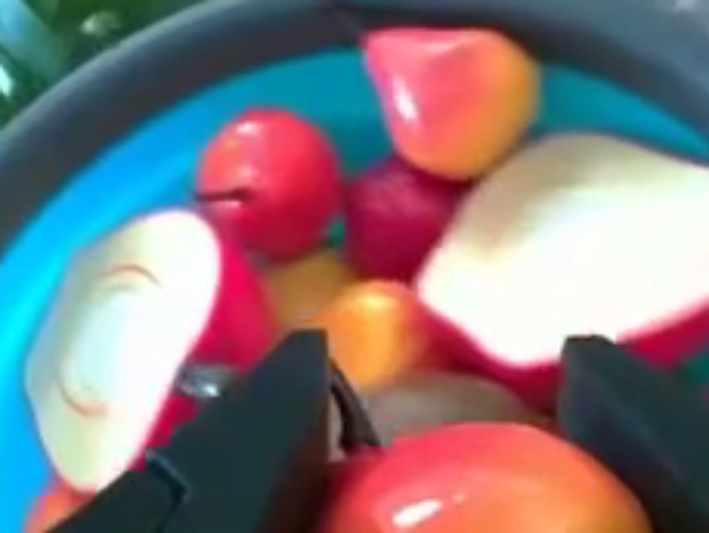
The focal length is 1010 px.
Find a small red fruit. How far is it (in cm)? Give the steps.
Pixel: (270, 175)
Edges: (222, 130), (325, 233)
Apparent span = sqrt((325 - 222)**2 + (233 - 130)**2) = 146 px
Actual span ~ 3.1 cm
Distance from the camera = focal length * actual span / apparent span = 1010 * 3.1 / 146 = 21.4 cm
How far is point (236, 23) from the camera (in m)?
0.217
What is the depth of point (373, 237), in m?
0.210
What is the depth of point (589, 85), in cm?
20.4
